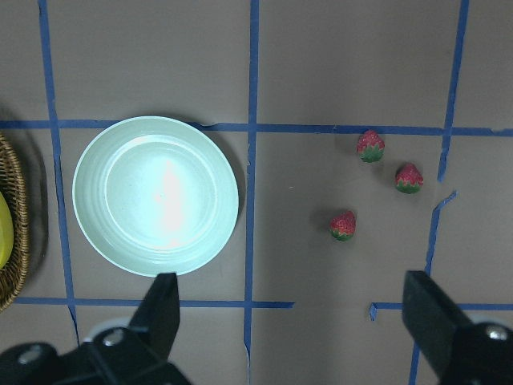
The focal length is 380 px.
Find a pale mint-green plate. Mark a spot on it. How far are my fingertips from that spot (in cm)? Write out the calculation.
Where the fingertips would meet: at (289, 282), depth: about 15.9 cm
Pale mint-green plate: at (155, 196), depth: about 45.9 cm
Ahead = object depth - fingertip depth = 45.9 - 15.9 = 30.0 cm
Right of the fingertips: about -14.2 cm
Down from the fingertips: about -3.2 cm
Straight-line distance = sqrt(ahead^2 + right^2 + down^2) = sqrt(30.0^2 + (-14.2)^2 + (-3.2)^2) = 33.3 cm
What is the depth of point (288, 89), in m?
0.44
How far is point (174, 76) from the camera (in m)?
0.43
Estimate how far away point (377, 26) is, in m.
0.42
